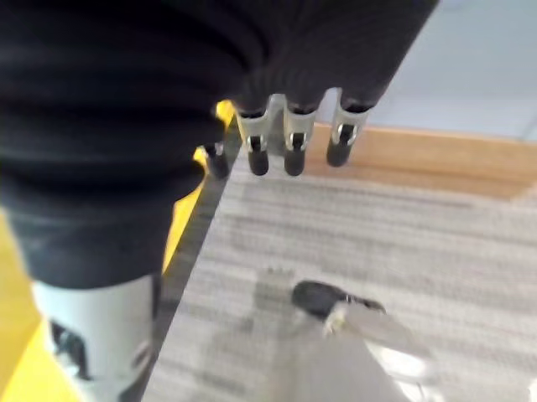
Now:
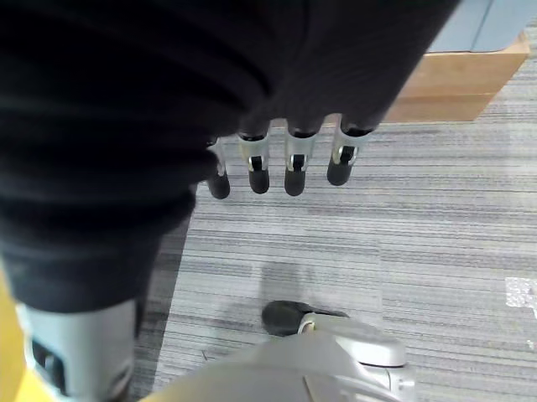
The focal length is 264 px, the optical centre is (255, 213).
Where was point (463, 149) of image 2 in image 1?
[517, 238]
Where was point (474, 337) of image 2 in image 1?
out of view
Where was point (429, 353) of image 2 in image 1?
out of view
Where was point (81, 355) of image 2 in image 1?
moved
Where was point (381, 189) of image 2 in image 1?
[421, 268]
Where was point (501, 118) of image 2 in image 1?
out of view
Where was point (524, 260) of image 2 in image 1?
out of view
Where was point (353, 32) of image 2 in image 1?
on the gripper
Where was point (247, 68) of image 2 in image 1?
on the gripper
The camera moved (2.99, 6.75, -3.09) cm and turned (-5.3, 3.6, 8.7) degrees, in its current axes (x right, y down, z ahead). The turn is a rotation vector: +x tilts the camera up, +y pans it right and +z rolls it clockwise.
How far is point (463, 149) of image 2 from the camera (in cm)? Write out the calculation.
Same point in image 1: (517, 238)
Lens distortion: small
With the camera's turn undone = (517, 238) rotated by (5.3, -3.6, -8.7) degrees = (485, 176)
Parallax in y = 176 − 149 = 27 px
Pixels from centre = 176 − 213 = -37 px
Depth = (focal length × move down − pixels from centre × move ahead) ÷ parallax = (264 × 6.75 − (-37) × (-3.09)) ÷ 27 = (1782 − 114.33) ÷ 27 = 1667.67 ÷ 27 = 61.8 cm
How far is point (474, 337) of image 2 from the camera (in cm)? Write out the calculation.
Same point in image 1: out of view, so can't triangulate
Depth by eye ≈ 50.6 cm
